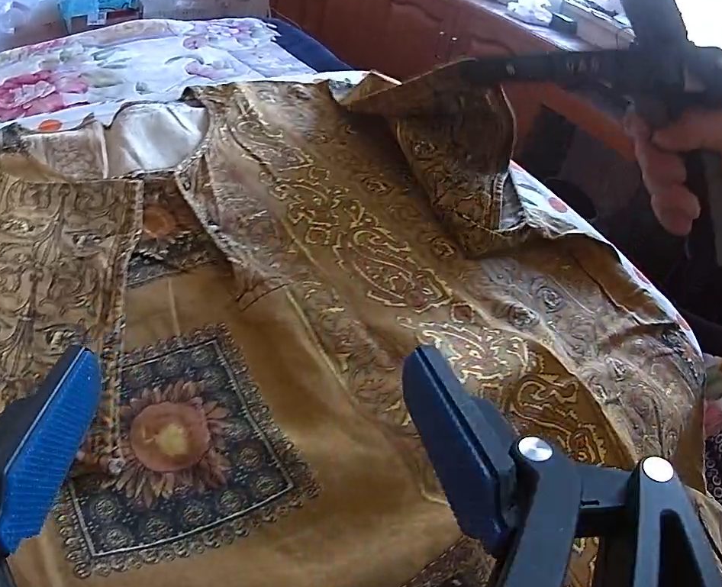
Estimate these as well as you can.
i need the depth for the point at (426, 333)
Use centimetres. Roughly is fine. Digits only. 24
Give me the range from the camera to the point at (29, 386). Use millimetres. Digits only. 159
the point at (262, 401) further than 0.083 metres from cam yes
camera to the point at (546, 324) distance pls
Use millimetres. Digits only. 274
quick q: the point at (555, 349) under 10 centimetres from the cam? no
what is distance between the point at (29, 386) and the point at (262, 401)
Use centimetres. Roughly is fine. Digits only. 10
